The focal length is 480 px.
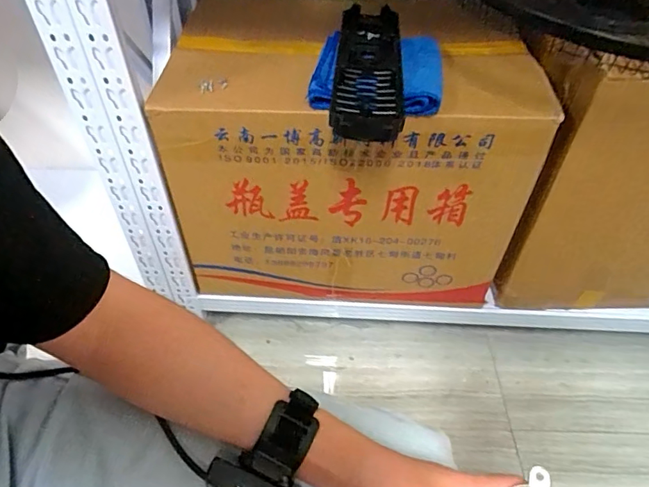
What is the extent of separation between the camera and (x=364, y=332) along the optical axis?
1.130 m

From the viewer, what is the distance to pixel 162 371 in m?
0.359

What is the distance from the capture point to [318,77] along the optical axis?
67.3cm

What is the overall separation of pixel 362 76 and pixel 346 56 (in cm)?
8.3

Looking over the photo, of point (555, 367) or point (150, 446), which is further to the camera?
point (555, 367)

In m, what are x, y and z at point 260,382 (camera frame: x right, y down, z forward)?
(-0.050, 0.105, 0.370)

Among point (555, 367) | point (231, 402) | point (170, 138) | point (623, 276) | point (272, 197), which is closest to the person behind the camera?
point (231, 402)

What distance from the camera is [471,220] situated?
811mm

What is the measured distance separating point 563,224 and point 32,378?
0.800 meters

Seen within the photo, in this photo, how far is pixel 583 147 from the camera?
2.357 feet

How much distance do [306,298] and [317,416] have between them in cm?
64.9

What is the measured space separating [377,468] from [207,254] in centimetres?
64.0

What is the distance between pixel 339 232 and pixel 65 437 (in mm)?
550

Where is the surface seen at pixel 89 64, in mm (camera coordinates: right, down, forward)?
(-320, -243, 628)

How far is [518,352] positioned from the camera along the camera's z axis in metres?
1.116

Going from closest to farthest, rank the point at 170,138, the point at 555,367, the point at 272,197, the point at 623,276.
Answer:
the point at 170,138
the point at 272,197
the point at 623,276
the point at 555,367

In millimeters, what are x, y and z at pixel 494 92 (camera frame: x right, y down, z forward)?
(247, -221, 709)

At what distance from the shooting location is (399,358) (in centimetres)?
110.2

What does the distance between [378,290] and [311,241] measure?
0.653 feet

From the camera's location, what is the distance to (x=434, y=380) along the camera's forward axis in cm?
107.4

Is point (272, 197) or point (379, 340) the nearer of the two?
point (272, 197)

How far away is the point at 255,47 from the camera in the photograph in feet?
2.591

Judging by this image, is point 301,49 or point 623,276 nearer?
point 301,49
